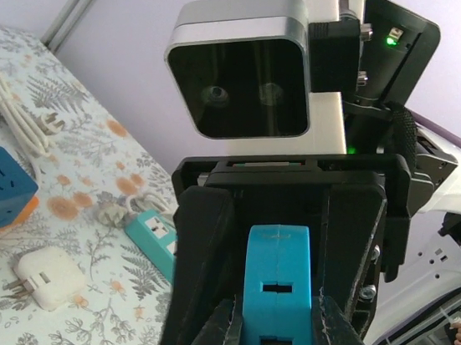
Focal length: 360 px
**The gripper's maximum opening is 3.8 cm. Is the plug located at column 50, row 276 too wide to go between the fingers? Reply YES or NO.**
YES

**Right or left: which way would the plug need to move to be horizontally centred in the frame?**
right

